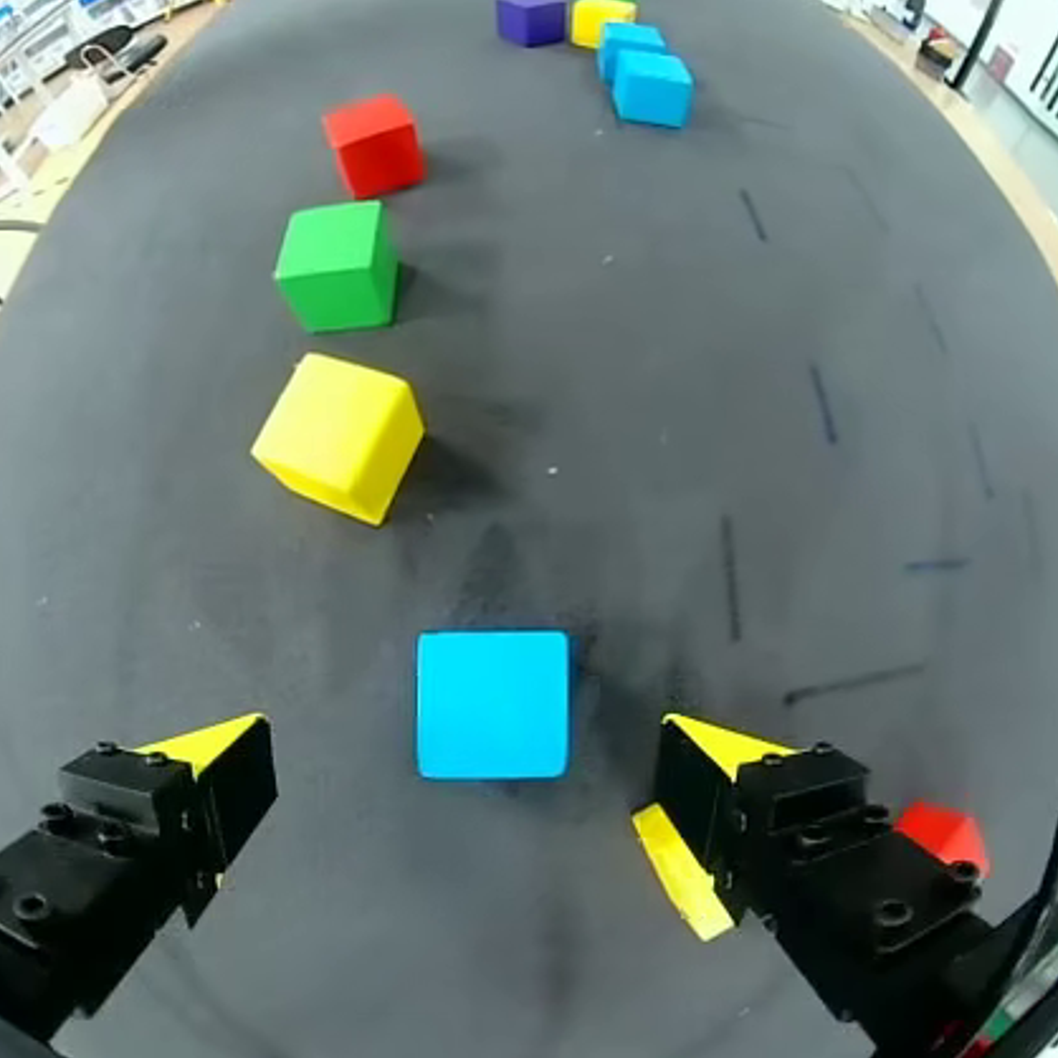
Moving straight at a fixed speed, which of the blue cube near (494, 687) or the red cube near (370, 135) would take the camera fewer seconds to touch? The blue cube
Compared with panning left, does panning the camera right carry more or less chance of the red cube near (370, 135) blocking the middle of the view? Less
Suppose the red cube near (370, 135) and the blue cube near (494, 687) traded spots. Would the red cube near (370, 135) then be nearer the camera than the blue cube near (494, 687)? Yes
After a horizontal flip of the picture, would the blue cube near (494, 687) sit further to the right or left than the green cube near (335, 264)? Left
